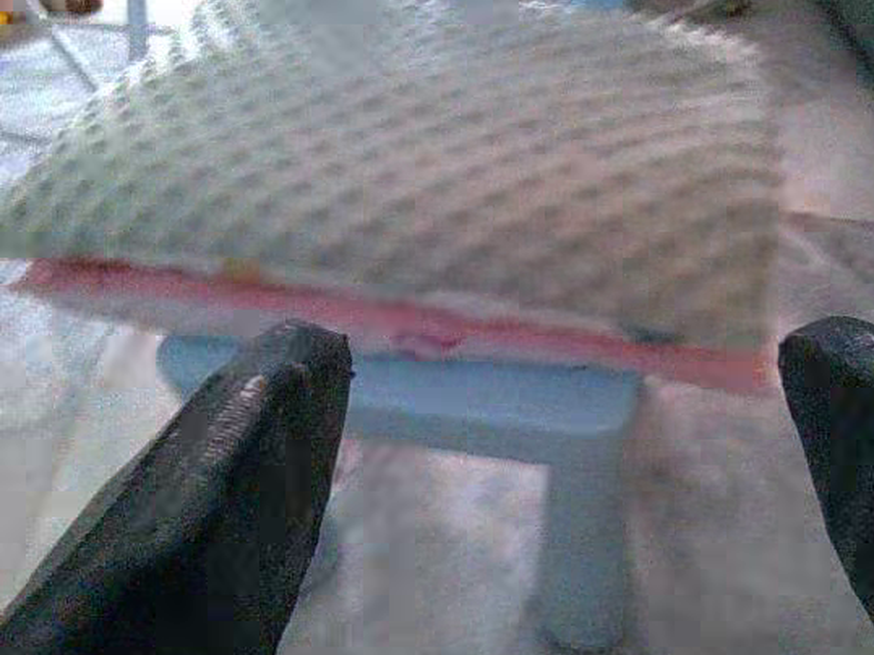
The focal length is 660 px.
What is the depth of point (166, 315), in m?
0.36
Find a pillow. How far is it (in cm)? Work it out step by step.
Location: (422, 146)
Edges: (91, 105), (778, 192)
Size in the image = √((778 − 91)² + (192 − 105)²) = 692 px
Real size ≈ 35.9 cm
Distance = focal length × real size / size in the image = 660 × 35.9 / 692 = 34.2 cm
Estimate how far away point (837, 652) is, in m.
0.54
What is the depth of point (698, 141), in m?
0.32
